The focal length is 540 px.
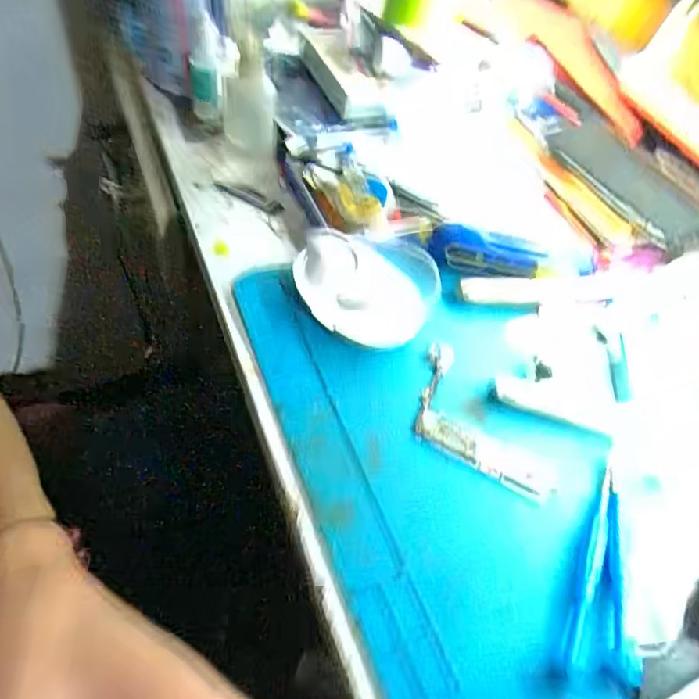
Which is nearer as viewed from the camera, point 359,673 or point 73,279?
point 359,673

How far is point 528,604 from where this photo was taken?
0.849ft

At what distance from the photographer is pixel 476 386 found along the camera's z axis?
330mm

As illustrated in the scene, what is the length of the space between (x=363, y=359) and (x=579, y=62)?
16.32 inches

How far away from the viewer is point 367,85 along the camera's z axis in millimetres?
513

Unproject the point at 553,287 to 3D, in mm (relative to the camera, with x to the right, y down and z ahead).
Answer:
(143, -44, 373)

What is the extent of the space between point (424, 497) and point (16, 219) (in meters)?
0.82

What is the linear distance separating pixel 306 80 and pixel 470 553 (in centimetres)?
41.8

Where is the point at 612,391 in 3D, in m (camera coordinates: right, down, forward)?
(0.170, 0.027, 0.342)

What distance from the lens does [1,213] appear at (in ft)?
2.72

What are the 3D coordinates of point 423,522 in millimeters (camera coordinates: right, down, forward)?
(39, 90, 280)

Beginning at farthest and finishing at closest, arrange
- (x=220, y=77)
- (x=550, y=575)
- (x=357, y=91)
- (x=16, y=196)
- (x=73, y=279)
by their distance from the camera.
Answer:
(x=73, y=279), (x=16, y=196), (x=357, y=91), (x=220, y=77), (x=550, y=575)

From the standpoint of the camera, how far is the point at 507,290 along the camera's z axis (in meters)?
0.37

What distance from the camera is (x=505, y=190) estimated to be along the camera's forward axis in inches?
18.46

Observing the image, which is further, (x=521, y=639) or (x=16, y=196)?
(x=16, y=196)

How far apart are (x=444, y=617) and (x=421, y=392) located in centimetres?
12.3

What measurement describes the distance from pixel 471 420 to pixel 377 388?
0.192ft

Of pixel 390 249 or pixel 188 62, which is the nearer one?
pixel 390 249

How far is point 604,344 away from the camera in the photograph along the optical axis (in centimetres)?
34.4

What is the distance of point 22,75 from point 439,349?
0.68 metres

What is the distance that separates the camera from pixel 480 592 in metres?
0.26

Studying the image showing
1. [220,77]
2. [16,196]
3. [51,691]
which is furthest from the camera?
[16,196]

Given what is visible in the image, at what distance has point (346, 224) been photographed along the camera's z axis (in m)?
0.39
